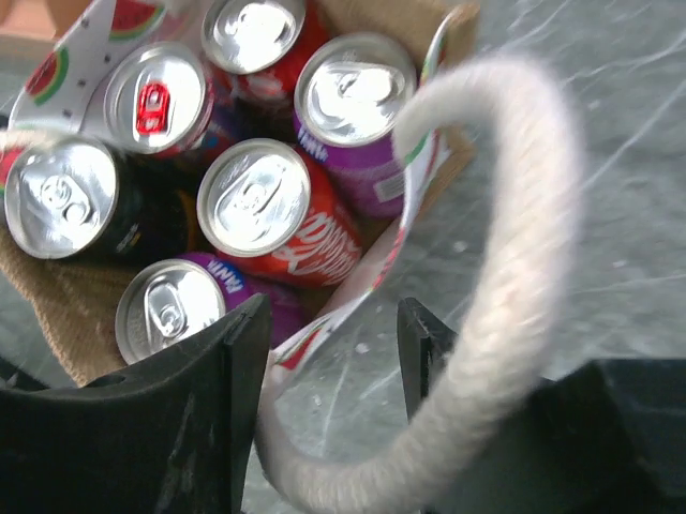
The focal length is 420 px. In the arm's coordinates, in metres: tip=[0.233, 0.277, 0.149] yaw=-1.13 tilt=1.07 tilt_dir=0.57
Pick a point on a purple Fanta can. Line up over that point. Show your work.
Purple Fanta can: pixel (354, 88)
Going straight down, the gripper lands at: (393, 315)
Error right in the picture: about -0.002 m
Error up in the picture: about 0.097 m
Picture right, in the arm's axes = (cos(yaw), sin(yaw)) = (cos(-1.13), sin(-1.13)) = (0.427, -0.904)
Picture up, in the arm's axes = (-sin(yaw), cos(yaw)) = (0.904, 0.427)
Move = error right * picture right + error up * picture up = -0.002 * (0.427, -0.904) + 0.097 * (0.904, 0.427) = (0.087, 0.043) m
Goal = tip + move = (0.233, 0.277) + (0.087, 0.043) = (0.320, 0.320) m
Length of the move = sqrt(0.087^2 + 0.043^2) = 0.097 m
Lined up to begin with (within 0.02 m)? 0.097 >= 0.02, so no
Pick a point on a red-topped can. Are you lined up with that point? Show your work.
Red-topped can: pixel (274, 218)
Going straight down, the gripper lands at: (393, 315)
Error right in the picture: about -0.036 m
Error up in the picture: about 0.038 m
Picture right, in the arm's axes = (cos(yaw), sin(yaw)) = (cos(-1.13), sin(-1.13)) = (0.427, -0.904)
Picture up, in the arm's axes = (-sin(yaw), cos(yaw)) = (0.904, 0.427)
Move = error right * picture right + error up * picture up = -0.036 * (0.427, -0.904) + 0.038 * (0.904, 0.427) = (0.019, 0.049) m
Goal = tip + move = (0.233, 0.277) + (0.019, 0.049) = (0.252, 0.326) m
Length of the move = sqrt(0.019^2 + 0.049^2) = 0.053 m
Lined up (within 0.02 m)? 0.053 >= 0.02, so no
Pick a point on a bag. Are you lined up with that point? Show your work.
Bag: pixel (72, 297)
Going straight down, the gripper lands at: (393, 315)
Error right in the picture: about -0.127 m
Error up in the picture: about 0.003 m
Picture right, in the arm's axes = (cos(yaw), sin(yaw)) = (cos(-1.13), sin(-1.13)) = (0.427, -0.904)
Picture up, in the arm's axes = (-sin(yaw), cos(yaw)) = (0.904, 0.427)
Move = error right * picture right + error up * picture up = -0.127 * (0.427, -0.904) + 0.003 * (0.904, 0.427) = (-0.052, 0.116) m
Goal = tip + move = (0.233, 0.277) + (-0.052, 0.116) = (0.181, 0.393) m
Length of the move = sqrt((-0.052)^2 + 0.116^2) = 0.127 m
Lined up (within 0.02 m)? 0.127 >= 0.02, so no
